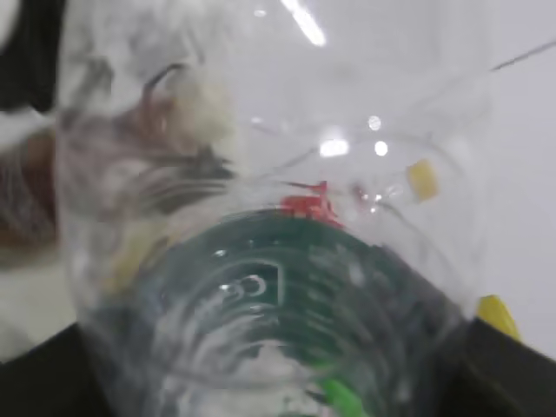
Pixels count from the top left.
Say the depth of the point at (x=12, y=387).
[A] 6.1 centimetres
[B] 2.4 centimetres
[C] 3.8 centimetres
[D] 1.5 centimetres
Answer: A
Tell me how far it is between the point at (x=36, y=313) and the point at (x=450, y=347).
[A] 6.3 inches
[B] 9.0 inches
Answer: B
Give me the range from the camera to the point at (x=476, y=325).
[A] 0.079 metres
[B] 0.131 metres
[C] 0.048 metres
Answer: A
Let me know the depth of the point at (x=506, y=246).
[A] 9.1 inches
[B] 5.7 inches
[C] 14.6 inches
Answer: C
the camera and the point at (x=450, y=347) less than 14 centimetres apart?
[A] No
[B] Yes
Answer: B
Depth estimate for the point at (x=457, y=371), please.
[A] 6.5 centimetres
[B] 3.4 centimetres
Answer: A
